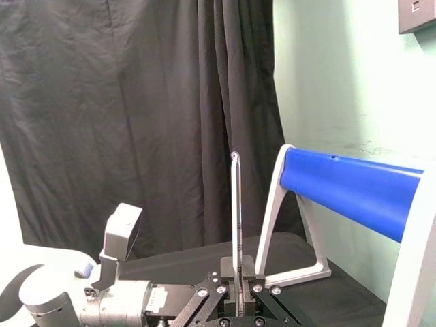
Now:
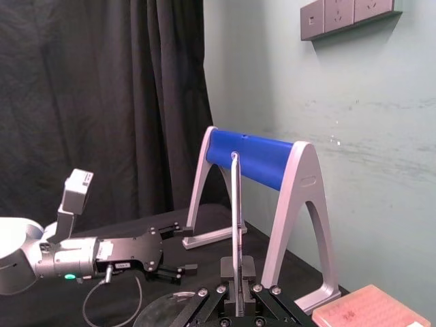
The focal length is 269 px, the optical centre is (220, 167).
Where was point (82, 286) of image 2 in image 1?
out of view
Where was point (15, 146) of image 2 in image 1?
[94, 166]
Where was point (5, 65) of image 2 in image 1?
[89, 93]
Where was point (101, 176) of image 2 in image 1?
[169, 195]
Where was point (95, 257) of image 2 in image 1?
[145, 308]
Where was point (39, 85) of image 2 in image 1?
[115, 108]
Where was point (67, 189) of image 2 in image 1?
[107, 231]
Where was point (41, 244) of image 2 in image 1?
[85, 290]
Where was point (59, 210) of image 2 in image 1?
[101, 254]
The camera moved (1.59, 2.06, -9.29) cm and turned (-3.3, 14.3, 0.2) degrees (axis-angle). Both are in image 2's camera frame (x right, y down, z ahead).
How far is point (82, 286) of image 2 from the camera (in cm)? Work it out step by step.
Same point in image 1: out of view, so can't triangulate
Estimated depth ~ 51.4 cm
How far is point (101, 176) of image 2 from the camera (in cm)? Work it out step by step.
Same point in image 1: (169, 195)
Lens distortion: small
With the camera's turn undone = (169, 195) rotated by (3.3, -14.3, -0.2) degrees = (95, 181)
Disparity in x = 95 - 101 = -6 px, too small to triangulate
Estimated depth ~ 122.8 cm
